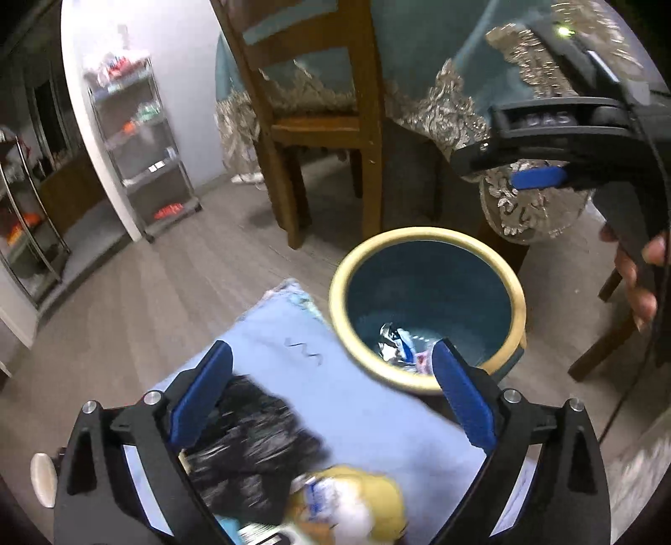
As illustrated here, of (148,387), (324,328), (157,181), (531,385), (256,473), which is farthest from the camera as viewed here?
(157,181)

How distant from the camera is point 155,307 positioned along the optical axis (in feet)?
2.408

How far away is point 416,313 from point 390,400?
0.284 meters

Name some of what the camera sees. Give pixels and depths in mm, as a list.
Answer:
- light blue cloth (293, 335): 313 mm
- metal shelf rack (142, 146): 925 mm
- wooden chair (318, 125): 474 mm
- crumpled black bag (251, 432): 180 mm

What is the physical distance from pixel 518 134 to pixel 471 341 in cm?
41.6

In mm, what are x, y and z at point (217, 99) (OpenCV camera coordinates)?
(-337, -511, 575)

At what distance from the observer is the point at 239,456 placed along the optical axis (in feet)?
0.521

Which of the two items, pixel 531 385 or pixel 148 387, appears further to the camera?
pixel 148 387

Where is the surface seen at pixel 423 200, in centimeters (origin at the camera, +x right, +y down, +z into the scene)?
(35.2, -28.7, 93.0)

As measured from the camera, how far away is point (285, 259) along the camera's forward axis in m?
0.803

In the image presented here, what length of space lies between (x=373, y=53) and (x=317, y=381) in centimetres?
46.2

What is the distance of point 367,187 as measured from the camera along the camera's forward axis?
49.2 centimetres

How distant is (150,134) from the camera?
92.7cm

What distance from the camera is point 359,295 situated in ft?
1.255

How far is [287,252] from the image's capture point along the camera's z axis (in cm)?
82.9

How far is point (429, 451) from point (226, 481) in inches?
7.29

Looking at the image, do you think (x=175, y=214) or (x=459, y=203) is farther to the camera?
(x=175, y=214)

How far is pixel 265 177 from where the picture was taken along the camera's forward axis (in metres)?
0.800
